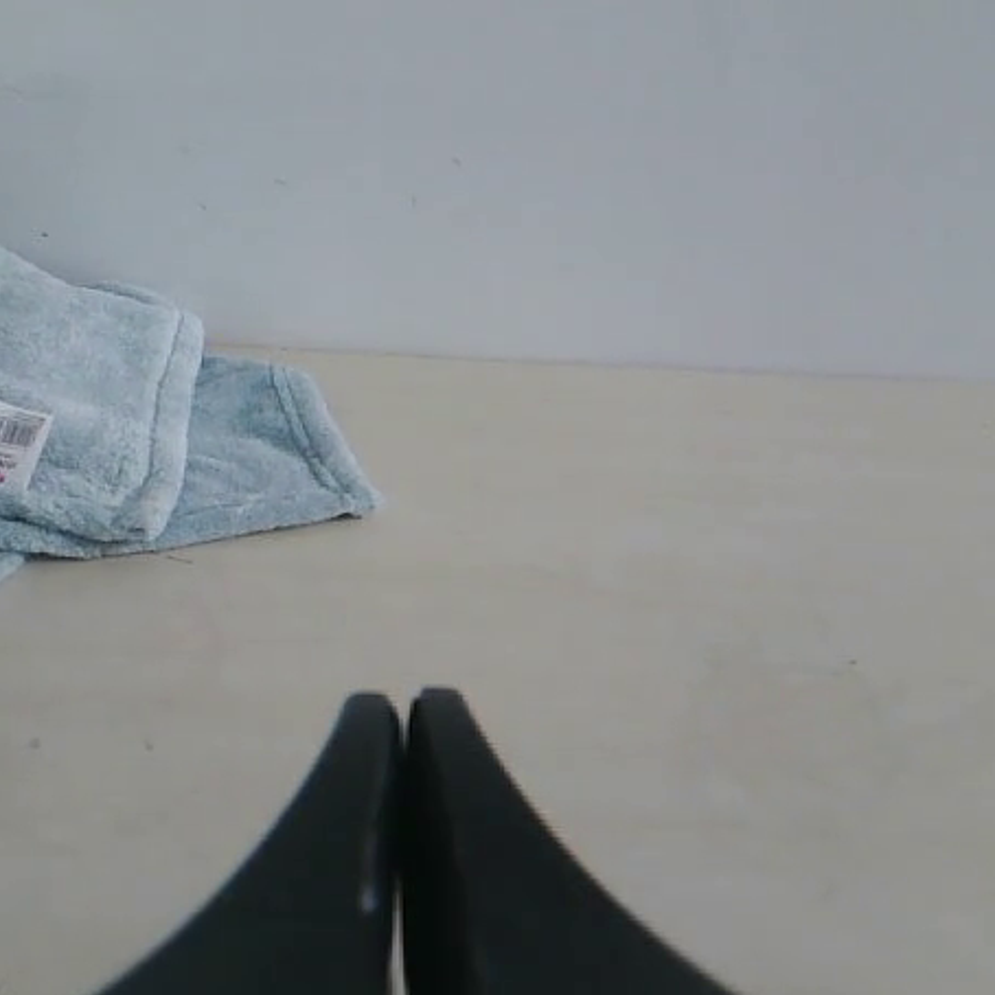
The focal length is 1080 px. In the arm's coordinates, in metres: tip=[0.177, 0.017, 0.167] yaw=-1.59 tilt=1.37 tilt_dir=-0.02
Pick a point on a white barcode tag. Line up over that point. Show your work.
White barcode tag: pixel (9, 437)
Going straight down, the gripper lands: below the image
Error right in the image ≈ -0.172 m
Error up in the image ≈ 0.337 m
Image right, in the arm's axes = (cos(yaw), sin(yaw)) = (cos(-1.59), sin(-1.59)) = (-0.019, -1.000)
Image up, in the arm's axes = (-sin(yaw), cos(yaw)) = (1.000, -0.019)
Move = error right × image right + error up × image up = -0.172 × (-0.019, -1.000) + 0.337 × (1.000, -0.019) = (0.340, 0.166) m
Goal = tip + move = (0.177, 0.017) + (0.340, 0.166) = (0.517, 0.183) m
Distance to move = √(0.340² + 0.166²) = 0.378 m
Lined up to begin with (within 0.02 m)? 0.378 ≥ 0.02, so no
